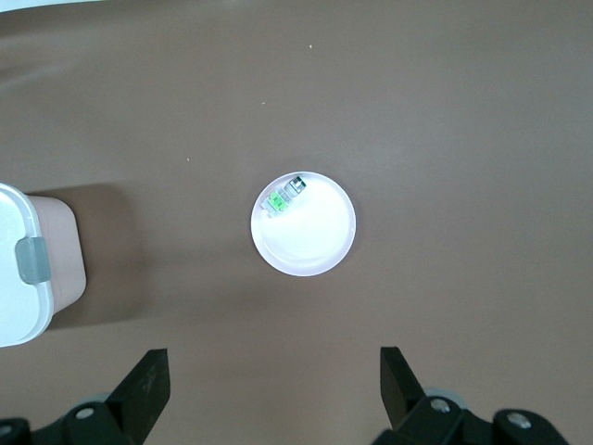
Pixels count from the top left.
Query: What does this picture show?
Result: A robot gripper's black fingers are at the bottom edge of a view of a plain brownish-grey surface, with a small clear and green item on a round white plate and a white lidded container at the left.
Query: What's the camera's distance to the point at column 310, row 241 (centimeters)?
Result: 64.6 centimeters
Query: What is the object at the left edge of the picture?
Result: It is a white plastic container with a lid and a grey clip.
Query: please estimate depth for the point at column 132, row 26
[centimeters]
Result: 62.8 centimeters
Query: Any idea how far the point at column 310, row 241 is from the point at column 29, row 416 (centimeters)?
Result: 64.1 centimeters
